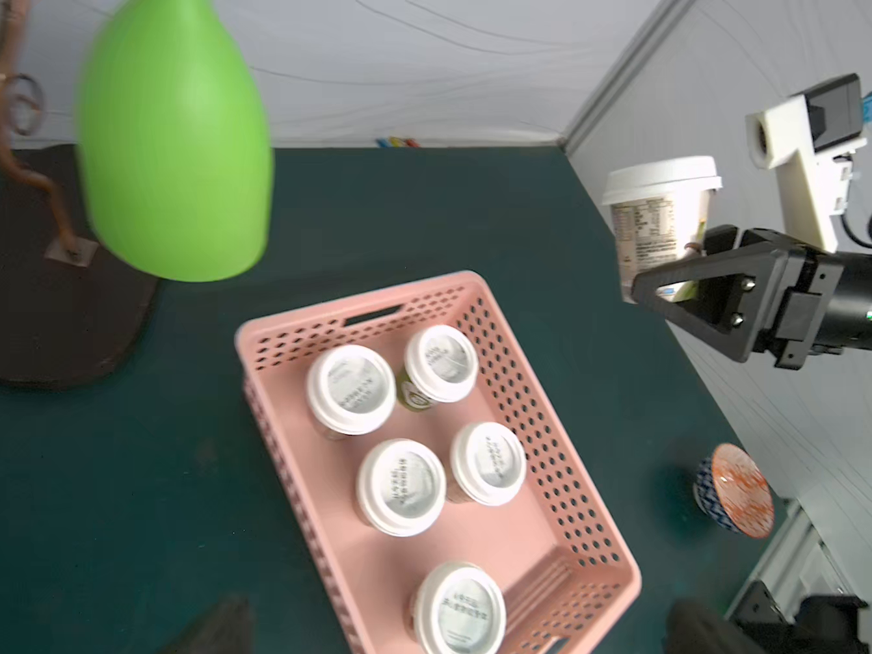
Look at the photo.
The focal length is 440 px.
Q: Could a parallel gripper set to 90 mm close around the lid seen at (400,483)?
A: Yes.
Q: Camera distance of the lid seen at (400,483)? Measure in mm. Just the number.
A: 351
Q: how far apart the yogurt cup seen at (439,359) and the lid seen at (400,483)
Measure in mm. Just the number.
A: 115
